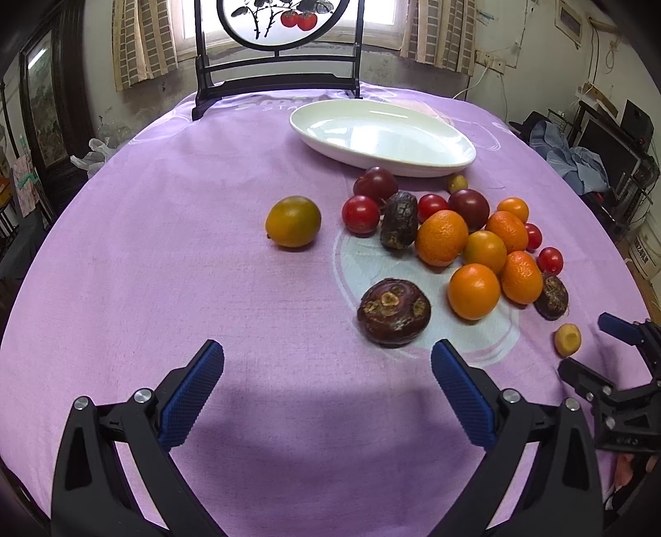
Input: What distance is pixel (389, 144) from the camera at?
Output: Around 30.7 centimetres.
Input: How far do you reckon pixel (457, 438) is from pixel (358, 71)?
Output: Around 59.8 centimetres.
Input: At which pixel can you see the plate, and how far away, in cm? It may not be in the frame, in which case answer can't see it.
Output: (413, 167), 21.9 centimetres
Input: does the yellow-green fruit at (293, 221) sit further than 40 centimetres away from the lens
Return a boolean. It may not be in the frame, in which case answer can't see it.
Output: False.
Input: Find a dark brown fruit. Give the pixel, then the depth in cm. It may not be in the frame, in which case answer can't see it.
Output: (393, 312), 13.5 centimetres
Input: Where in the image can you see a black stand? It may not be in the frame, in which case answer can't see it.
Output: (277, 82)
